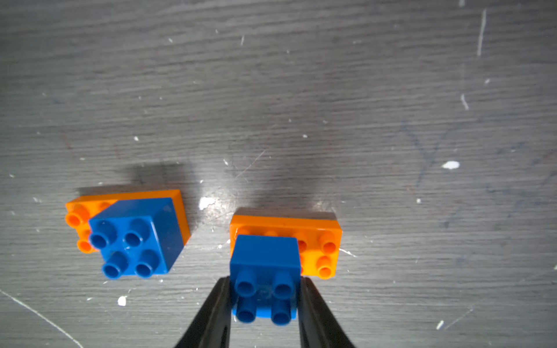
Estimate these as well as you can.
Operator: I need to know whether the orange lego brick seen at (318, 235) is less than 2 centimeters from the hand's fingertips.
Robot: No
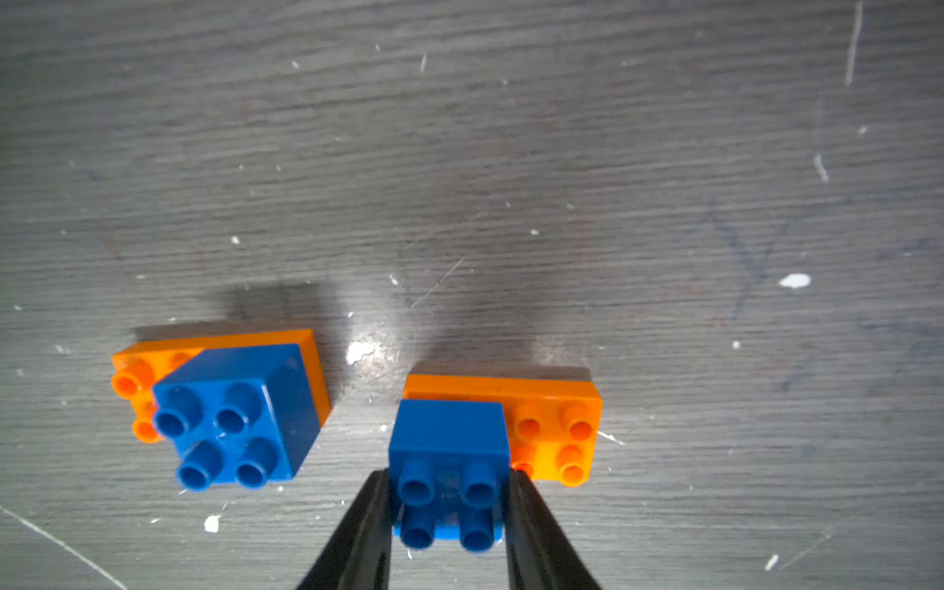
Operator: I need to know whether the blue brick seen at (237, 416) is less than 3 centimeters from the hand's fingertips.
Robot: No
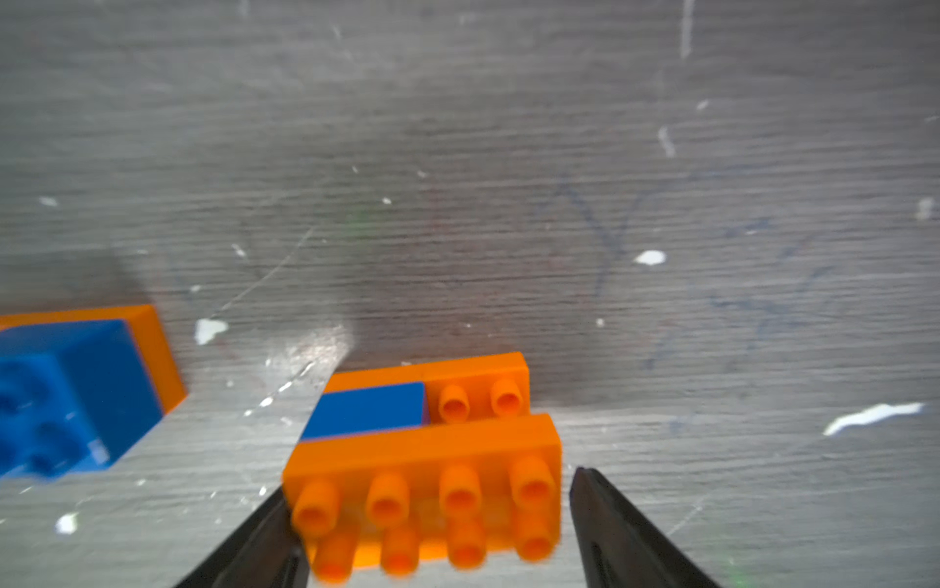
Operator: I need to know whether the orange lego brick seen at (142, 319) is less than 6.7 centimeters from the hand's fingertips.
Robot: No
